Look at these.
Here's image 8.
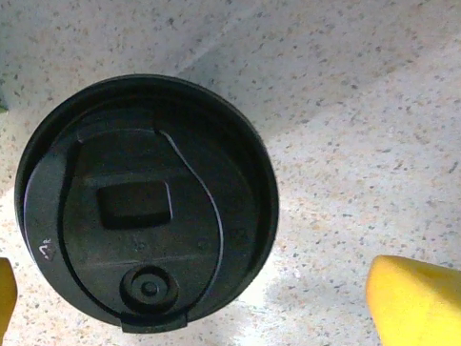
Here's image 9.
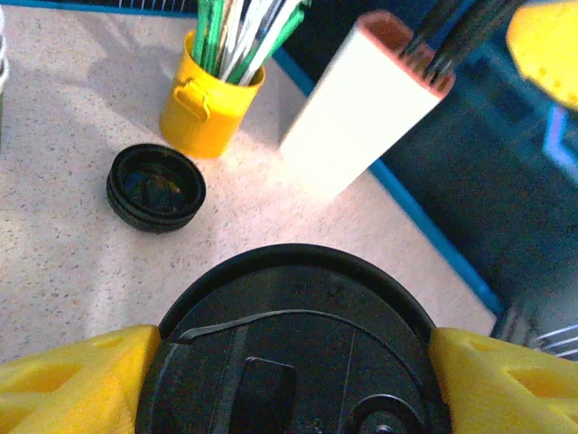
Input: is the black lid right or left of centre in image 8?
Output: left
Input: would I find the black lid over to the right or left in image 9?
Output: left
